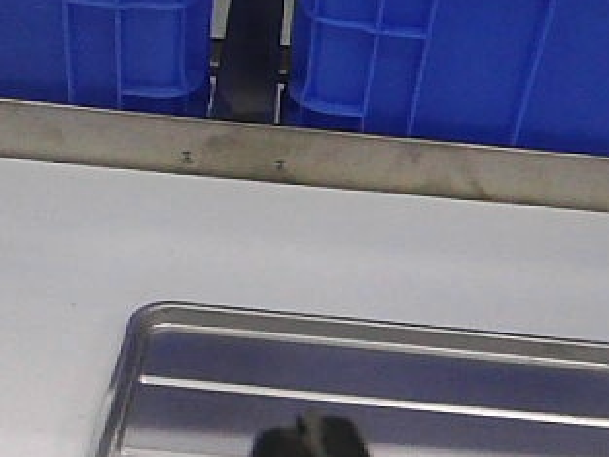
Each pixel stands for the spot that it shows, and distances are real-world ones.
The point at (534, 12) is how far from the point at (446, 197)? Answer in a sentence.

The distance of the point at (446, 197) from the point at (534, 12) is about 122 mm.

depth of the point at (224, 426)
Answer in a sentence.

The point at (224, 426) appears at a camera distance of 383 mm.

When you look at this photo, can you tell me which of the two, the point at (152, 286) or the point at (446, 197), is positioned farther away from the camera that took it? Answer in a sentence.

Depth comparison of the point at (152, 286) and the point at (446, 197): the farther is the point at (446, 197).

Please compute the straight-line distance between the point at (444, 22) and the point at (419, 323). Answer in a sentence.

Measured in 3D, the distance from the point at (444, 22) to the point at (419, 323) is 177 mm.

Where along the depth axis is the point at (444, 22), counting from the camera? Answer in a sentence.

Seen from the camera, the point at (444, 22) lies at a depth of 536 mm.

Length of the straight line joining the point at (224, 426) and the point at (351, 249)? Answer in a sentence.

From the point at (224, 426) to the point at (351, 249) it is 166 mm.

